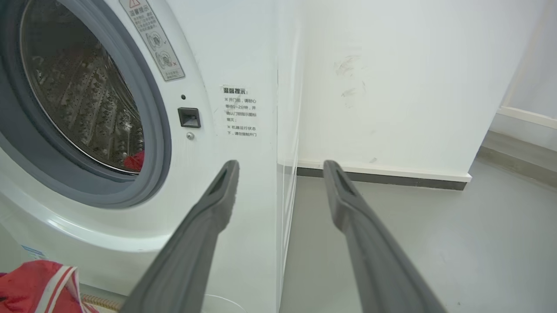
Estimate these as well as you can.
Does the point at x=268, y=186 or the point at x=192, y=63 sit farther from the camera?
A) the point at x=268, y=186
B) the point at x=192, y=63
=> A) the point at x=268, y=186
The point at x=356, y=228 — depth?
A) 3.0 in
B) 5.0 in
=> A) 3.0 in
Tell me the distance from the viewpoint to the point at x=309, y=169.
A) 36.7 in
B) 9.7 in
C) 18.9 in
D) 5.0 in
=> A) 36.7 in
